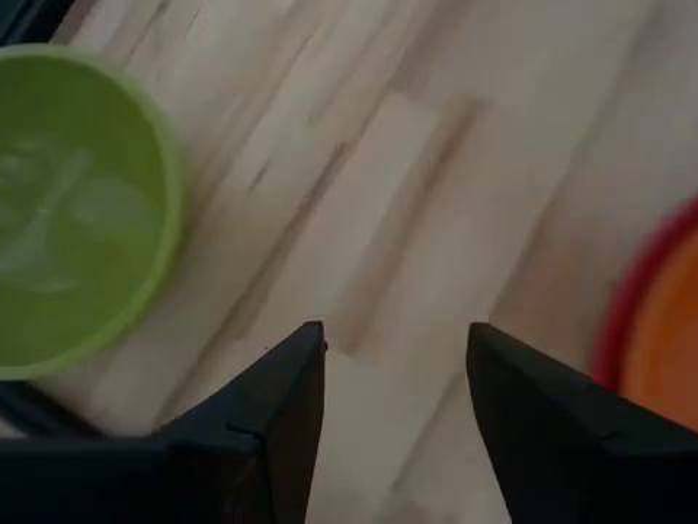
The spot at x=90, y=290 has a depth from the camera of 31.6 centimetres.
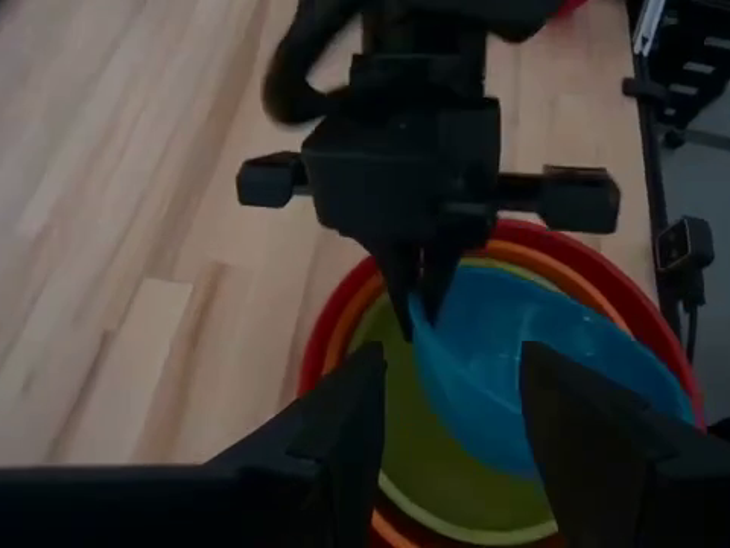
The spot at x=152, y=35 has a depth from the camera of 55.5 centimetres.
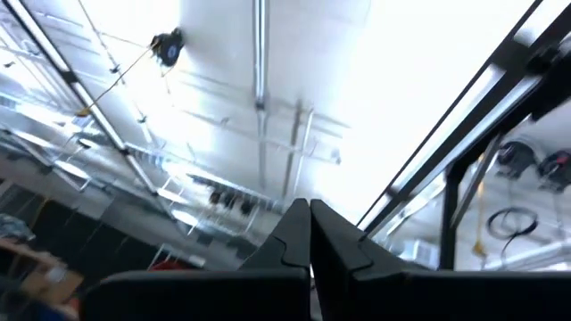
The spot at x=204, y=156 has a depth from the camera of 213.0 centimetres.
